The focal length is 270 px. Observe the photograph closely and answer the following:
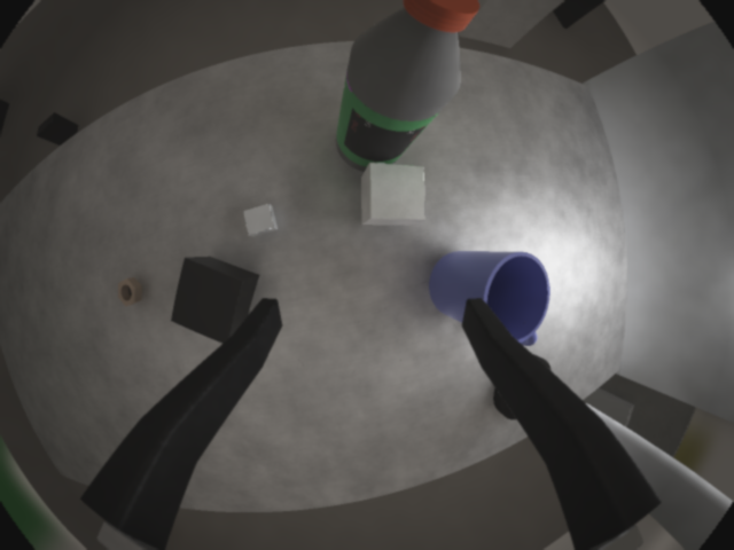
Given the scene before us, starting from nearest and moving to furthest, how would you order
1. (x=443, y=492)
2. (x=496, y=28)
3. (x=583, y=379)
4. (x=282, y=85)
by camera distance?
(x=282, y=85) → (x=583, y=379) → (x=496, y=28) → (x=443, y=492)

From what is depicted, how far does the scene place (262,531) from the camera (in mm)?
981

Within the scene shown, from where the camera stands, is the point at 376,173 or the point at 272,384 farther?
the point at 272,384

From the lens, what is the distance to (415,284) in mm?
256

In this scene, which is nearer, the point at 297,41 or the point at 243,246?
the point at 243,246

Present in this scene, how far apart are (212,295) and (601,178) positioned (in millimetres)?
542

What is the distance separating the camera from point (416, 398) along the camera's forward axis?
26.7 centimetres

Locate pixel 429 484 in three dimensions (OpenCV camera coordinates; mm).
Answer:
(338, 1131, 1113)

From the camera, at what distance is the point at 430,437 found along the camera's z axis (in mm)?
276

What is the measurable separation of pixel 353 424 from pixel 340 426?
0.050ft

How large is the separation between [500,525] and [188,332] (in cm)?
263.6

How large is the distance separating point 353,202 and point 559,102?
0.367 meters

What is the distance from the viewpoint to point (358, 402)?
0.256 m

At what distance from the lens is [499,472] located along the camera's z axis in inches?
47.39

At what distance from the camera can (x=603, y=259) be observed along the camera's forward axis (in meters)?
0.309

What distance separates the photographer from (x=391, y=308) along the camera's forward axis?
254mm

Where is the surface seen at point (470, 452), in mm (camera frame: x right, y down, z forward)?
(141, 242, 291)
